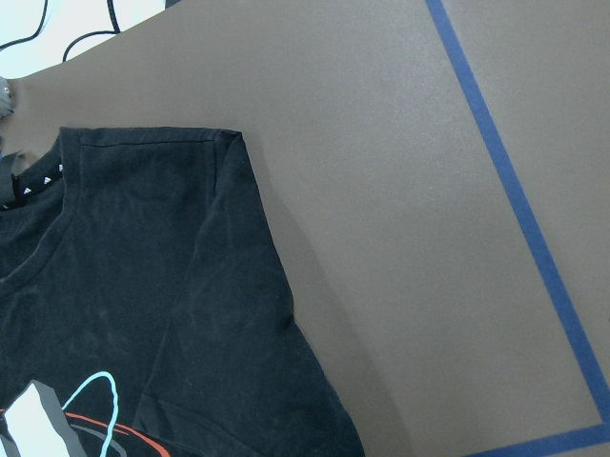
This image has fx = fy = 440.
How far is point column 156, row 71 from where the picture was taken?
37.6 cm
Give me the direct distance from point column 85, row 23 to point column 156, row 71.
26.4 cm
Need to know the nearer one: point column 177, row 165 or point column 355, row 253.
point column 355, row 253
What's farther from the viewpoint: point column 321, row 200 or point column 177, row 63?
point column 177, row 63
